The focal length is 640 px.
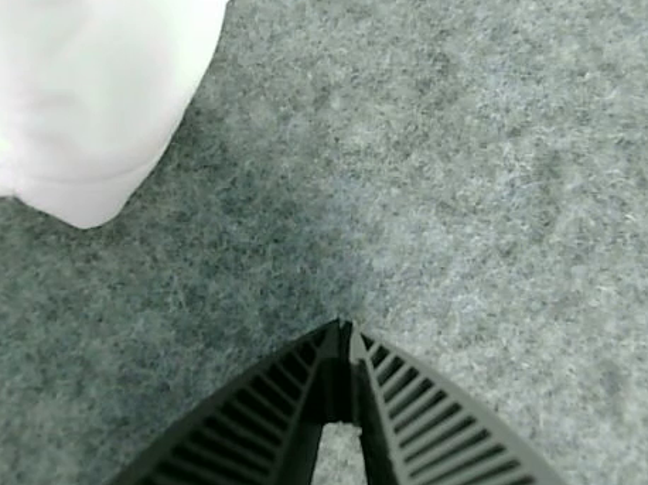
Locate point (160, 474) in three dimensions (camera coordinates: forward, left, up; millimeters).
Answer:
(86, 21, -30)

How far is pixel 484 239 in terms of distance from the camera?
0.134 metres

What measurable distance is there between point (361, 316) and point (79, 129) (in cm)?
6.4

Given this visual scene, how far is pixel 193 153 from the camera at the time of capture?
0.448 ft

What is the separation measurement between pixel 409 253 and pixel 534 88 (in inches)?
1.78

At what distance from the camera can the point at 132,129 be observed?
115 mm

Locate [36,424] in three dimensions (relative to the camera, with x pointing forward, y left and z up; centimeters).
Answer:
(13.4, 5.8, -3.7)

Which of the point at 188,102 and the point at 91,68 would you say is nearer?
the point at 91,68

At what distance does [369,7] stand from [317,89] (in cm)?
2.1

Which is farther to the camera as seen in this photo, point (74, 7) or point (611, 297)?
point (611, 297)

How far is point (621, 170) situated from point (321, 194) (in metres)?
0.065

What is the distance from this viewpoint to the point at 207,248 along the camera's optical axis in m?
0.135

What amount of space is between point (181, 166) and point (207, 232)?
0.049ft

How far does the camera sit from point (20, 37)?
10.2 centimetres

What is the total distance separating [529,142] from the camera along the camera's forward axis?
0.135 m

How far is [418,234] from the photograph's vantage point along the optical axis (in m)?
0.134

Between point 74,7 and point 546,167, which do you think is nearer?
point 74,7

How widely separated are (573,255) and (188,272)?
0.081 metres

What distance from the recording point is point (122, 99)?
112 mm

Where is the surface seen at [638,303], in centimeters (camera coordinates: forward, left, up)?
(13.2, -6.7, -1.3)

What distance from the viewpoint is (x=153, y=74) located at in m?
0.114
